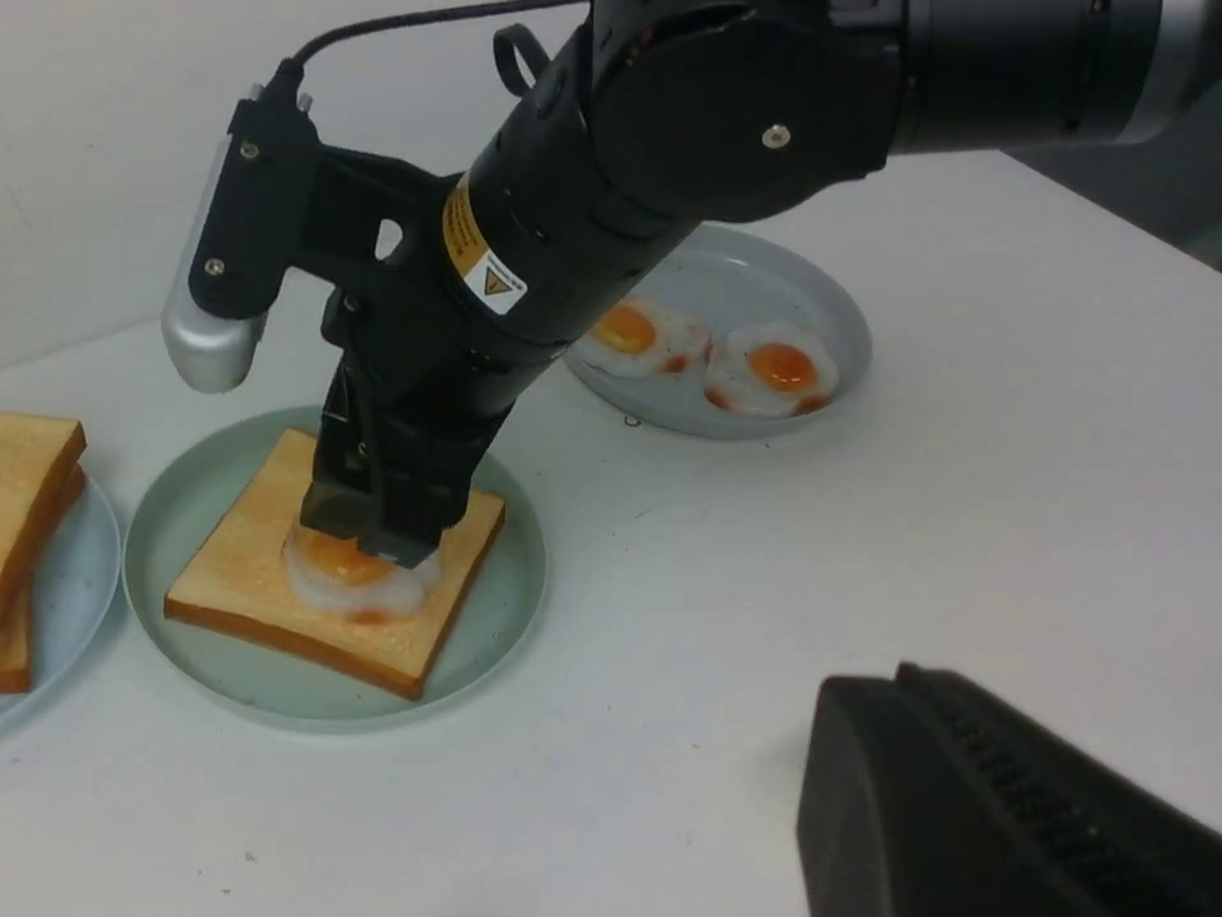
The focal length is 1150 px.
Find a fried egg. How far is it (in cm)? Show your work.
Pixel: (770, 371)
Edges: (707, 370), (838, 370)
Apparent size = 838 - 707 = 131 px
Real size ~ 7.6 cm
Distance from the camera = focal length * real size / apparent size = 1150 * 7.6 / 131 = 66.7 cm
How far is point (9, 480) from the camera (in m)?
0.49
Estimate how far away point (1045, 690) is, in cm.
51.2
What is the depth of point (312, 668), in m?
0.48
